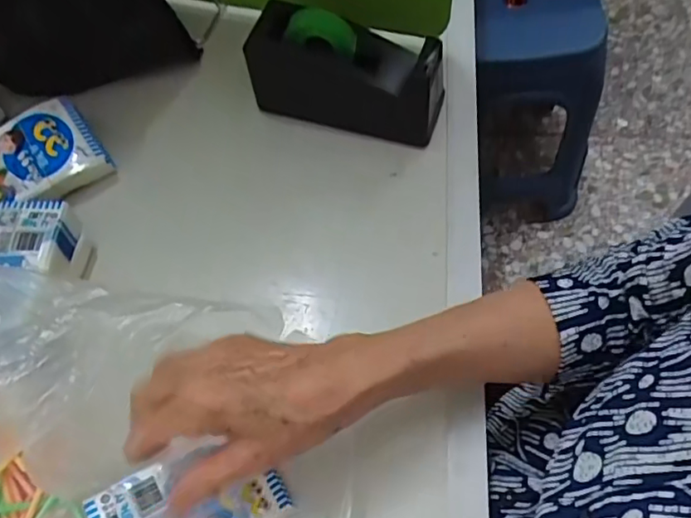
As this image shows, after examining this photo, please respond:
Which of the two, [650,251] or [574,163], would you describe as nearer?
[650,251]

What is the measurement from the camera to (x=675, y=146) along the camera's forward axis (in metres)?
1.25

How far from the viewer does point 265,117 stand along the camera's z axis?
49.0cm

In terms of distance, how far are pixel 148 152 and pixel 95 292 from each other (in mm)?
206

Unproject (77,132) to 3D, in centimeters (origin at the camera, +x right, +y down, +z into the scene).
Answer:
(-20.8, -9.8, 45.0)

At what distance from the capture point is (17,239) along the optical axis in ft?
1.29

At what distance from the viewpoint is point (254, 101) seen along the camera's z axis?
48.5 centimetres

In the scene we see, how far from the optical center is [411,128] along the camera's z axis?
17.66 inches

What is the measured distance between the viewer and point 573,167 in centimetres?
114.0

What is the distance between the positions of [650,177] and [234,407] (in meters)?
1.22

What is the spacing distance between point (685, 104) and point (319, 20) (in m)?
1.23

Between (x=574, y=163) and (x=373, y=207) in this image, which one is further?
(x=574, y=163)

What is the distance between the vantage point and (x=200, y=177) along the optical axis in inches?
20.96

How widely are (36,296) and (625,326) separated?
0.36 metres

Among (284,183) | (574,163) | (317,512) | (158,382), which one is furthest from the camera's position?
(574,163)

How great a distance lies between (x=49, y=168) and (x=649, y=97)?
1362 millimetres

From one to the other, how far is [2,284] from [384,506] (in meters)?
0.26

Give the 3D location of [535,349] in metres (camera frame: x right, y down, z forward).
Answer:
(0.110, 0.053, 0.320)

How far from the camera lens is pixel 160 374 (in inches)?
12.01

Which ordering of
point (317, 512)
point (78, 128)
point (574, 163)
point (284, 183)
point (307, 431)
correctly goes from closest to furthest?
point (307, 431) → point (317, 512) → point (78, 128) → point (284, 183) → point (574, 163)

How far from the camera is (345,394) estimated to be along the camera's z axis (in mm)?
279

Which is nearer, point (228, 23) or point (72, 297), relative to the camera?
point (72, 297)

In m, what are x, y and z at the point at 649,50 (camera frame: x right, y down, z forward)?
(0.781, -0.535, 1.425)
